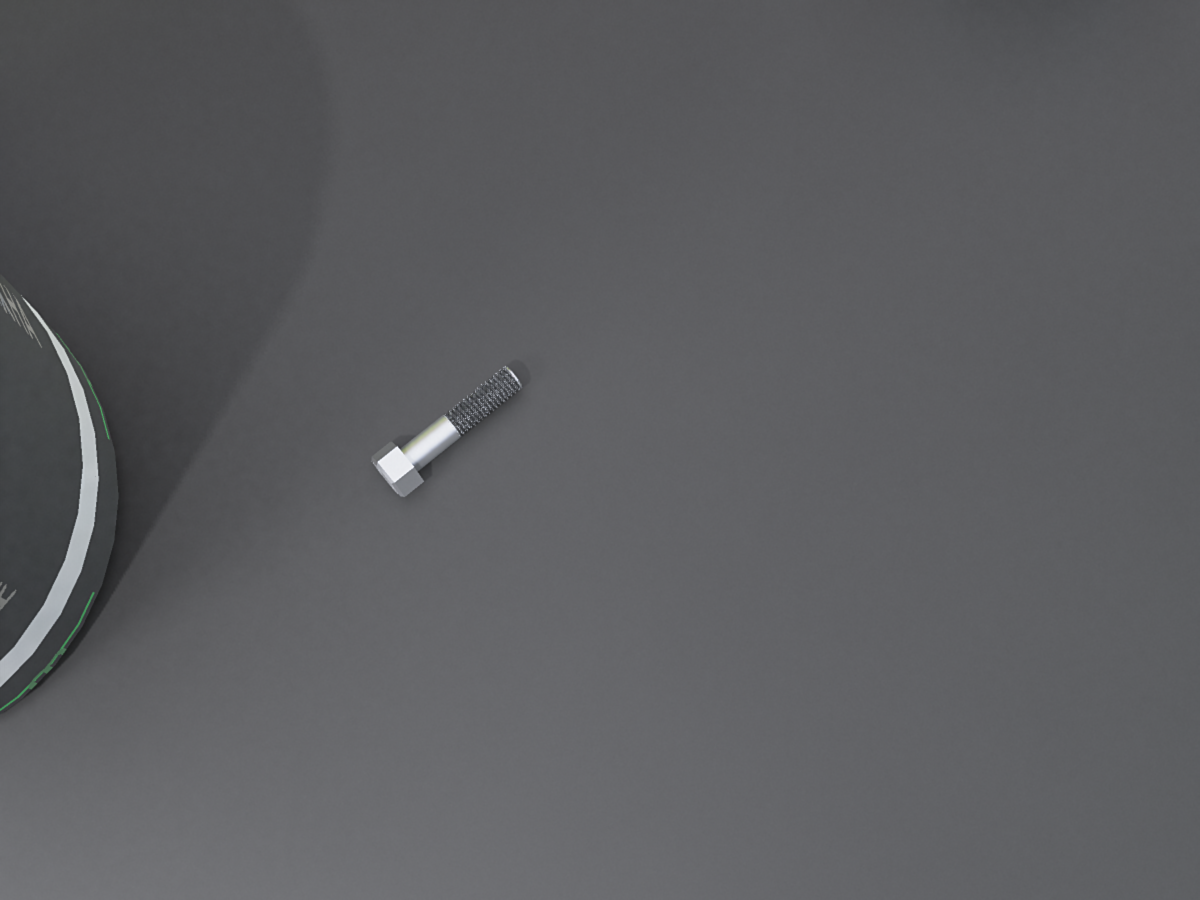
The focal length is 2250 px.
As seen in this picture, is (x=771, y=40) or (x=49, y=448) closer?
(x=49, y=448)

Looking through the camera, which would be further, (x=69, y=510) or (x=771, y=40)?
(x=771, y=40)

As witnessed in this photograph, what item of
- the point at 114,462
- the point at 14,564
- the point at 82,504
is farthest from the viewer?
the point at 114,462

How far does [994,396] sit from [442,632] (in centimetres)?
10.3

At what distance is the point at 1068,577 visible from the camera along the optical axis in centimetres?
38.0

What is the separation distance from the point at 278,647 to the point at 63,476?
55mm

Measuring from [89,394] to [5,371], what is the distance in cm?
6.3

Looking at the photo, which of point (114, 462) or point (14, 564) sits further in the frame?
point (114, 462)

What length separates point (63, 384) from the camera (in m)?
0.348

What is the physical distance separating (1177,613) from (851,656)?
56mm

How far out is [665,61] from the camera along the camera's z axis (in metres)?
0.399

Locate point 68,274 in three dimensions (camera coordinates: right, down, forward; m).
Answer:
(-0.092, -0.031, 0.391)

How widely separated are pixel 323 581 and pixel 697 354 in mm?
75

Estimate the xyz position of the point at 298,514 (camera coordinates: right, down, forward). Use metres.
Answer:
(-0.051, 0.011, 0.383)

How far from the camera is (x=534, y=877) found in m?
0.370

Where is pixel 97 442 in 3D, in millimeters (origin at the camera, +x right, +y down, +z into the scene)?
(-81, -1, 365)

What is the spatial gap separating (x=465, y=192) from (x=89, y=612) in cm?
9.7

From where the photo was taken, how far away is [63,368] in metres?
0.353

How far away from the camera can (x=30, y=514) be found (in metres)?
0.325

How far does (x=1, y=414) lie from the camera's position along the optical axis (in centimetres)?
30.4

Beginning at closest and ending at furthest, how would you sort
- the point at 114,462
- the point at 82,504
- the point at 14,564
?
the point at 14,564 < the point at 82,504 < the point at 114,462

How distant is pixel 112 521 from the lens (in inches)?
14.71

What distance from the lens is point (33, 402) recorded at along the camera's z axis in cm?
32.2
